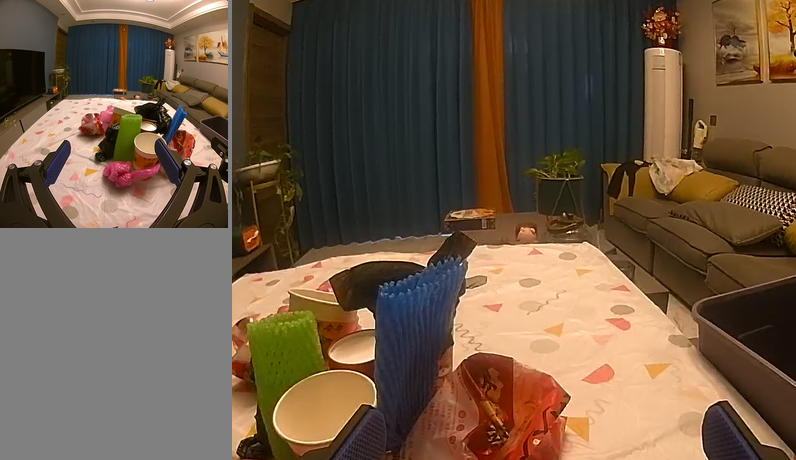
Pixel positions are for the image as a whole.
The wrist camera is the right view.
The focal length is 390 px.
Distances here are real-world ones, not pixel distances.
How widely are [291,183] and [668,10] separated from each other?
11.550 feet

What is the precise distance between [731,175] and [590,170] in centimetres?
131.1

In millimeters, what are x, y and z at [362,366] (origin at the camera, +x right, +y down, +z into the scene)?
(-113, 95, 255)

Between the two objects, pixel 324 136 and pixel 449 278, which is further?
pixel 324 136

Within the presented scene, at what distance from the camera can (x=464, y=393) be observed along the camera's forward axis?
0.846 feet

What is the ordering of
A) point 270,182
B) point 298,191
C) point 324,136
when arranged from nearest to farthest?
point 270,182
point 298,191
point 324,136

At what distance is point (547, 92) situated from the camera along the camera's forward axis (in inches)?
126.39

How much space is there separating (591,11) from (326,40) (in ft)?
7.663

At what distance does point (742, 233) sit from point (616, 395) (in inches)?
63.37

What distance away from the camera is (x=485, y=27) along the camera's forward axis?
3.032 m

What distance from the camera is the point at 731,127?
8.600 ft

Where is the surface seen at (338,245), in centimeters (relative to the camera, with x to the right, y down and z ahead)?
(-157.3, 8.1, 323.2)

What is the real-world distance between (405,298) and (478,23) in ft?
11.057

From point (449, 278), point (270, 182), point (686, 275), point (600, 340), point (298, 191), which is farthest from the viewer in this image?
point (298, 191)

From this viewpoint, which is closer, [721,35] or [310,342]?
[310,342]

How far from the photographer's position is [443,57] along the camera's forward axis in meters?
3.048

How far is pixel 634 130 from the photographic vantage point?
3365 mm

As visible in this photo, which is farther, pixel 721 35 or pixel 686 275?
pixel 721 35

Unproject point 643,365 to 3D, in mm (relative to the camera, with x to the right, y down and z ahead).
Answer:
(130, 131, 353)

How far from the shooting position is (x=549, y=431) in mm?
233

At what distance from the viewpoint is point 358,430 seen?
0.279 ft

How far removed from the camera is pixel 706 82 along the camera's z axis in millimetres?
2878

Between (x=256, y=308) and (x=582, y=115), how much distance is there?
3147 millimetres
